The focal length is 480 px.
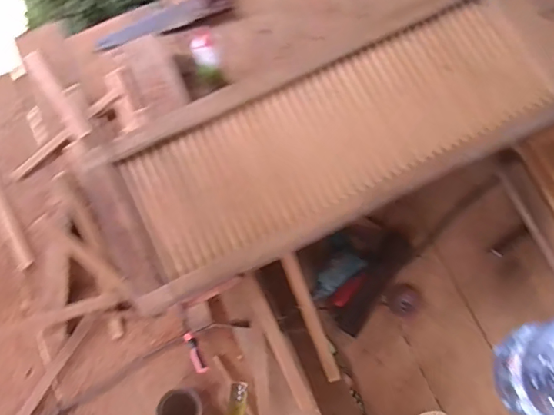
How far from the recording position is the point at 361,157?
1351mm

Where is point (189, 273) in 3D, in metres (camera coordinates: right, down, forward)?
(-0.216, 0.170, 1.185)

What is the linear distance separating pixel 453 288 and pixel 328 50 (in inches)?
32.27

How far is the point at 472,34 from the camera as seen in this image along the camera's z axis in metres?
1.387

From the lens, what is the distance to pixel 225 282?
123.1cm

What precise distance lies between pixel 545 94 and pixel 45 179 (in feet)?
4.882

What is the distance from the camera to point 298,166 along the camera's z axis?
4.383 ft

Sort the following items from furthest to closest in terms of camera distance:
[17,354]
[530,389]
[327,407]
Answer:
[17,354] > [327,407] > [530,389]

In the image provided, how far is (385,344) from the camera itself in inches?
49.57

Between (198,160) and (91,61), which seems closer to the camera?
(198,160)

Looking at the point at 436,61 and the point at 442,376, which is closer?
the point at 442,376

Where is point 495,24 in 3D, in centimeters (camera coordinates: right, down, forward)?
(62.8, -51.4, 140.7)

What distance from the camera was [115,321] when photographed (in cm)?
130.1

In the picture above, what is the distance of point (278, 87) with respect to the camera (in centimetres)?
136.9

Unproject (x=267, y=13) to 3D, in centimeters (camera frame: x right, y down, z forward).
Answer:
(-2.6, -62.0, 163.4)

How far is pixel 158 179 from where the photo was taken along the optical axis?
130.8cm

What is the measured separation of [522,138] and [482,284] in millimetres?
408

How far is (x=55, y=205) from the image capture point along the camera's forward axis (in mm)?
1389

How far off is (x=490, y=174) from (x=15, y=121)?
145.7cm

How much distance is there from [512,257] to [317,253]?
53.0 centimetres

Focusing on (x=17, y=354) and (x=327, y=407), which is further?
(x=17, y=354)

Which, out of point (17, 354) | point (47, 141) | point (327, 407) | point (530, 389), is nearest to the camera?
point (530, 389)

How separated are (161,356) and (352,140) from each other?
0.802m
